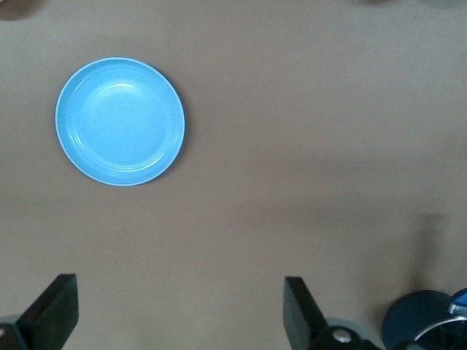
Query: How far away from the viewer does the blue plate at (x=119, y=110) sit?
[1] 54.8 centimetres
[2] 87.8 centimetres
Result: 1
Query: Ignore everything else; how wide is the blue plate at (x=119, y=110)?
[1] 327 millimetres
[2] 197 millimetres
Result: 2
